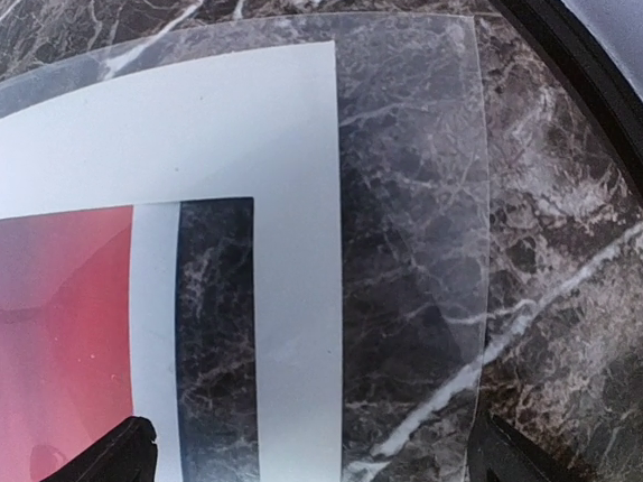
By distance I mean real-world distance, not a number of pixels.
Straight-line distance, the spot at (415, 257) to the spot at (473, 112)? about 4.6 centimeters
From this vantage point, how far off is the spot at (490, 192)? about 10.1 centimeters
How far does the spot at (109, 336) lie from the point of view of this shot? about 11.4 centimeters
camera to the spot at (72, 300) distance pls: about 11.7 centimeters
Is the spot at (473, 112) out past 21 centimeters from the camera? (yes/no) no
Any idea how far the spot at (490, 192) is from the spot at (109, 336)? about 12.9 centimeters
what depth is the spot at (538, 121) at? about 10.0 centimeters
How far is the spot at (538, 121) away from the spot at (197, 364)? about 12.8 centimeters
